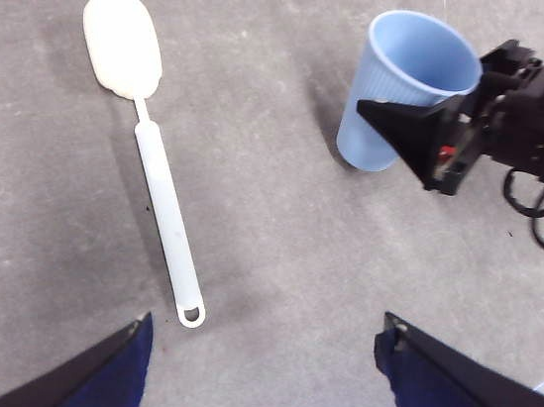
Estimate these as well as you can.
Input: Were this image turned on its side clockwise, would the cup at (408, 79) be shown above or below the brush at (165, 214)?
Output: below
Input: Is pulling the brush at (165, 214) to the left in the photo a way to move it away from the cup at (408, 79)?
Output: yes
